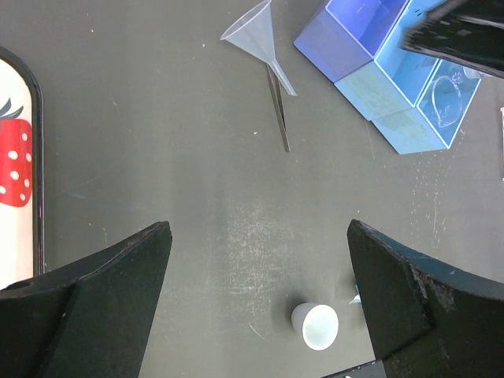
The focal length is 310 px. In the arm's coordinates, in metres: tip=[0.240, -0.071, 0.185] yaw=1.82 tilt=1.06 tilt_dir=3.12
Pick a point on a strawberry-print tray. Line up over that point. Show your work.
Strawberry-print tray: pixel (21, 112)
Spot straight below the gripper: (187, 229)
Error right in the image ≈ -0.141 m
Error up in the image ≈ 0.096 m
Image right, in the arm's axes = (cos(yaw), sin(yaw)) = (cos(1.82), sin(1.82)) = (-0.247, 0.969)
Image up, in the arm's axes = (-sin(yaw), cos(yaw)) = (-0.969, -0.247)
Move = error right * image right + error up * image up = -0.141 * (-0.247, 0.969) + 0.096 * (-0.969, -0.247) = (-0.058, -0.160) m
Target = tip + move = (0.240, -0.071) + (-0.058, -0.160) = (0.182, -0.231) m
Length of the move = sqrt((-0.058)^2 + (-0.160)^2) = 0.170 m
Lined up already (within 0.02 m)? 0.170 >= 0.02, so no
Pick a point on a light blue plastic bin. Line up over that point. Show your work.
Light blue plastic bin: pixel (412, 130)
Spot straight below the gripper: (187, 229)
Error right in the image ≈ 0.260 m
Error up in the image ≈ 0.118 m
Image right, in the arm's axes = (cos(yaw), sin(yaw)) = (cos(1.82), sin(1.82)) = (-0.247, 0.969)
Image up, in the arm's axes = (-sin(yaw), cos(yaw)) = (-0.969, -0.247)
Move = error right * image right + error up * image up = 0.260 * (-0.247, 0.969) + 0.118 * (-0.969, -0.247) = (-0.179, 0.223) m
Target = tip + move = (0.240, -0.071) + (-0.179, 0.223) = (0.061, 0.152) m
Length of the move = sqrt((-0.179)^2 + 0.223^2) = 0.286 m
Lined up already (within 0.02 m)? 0.286 >= 0.02, so no
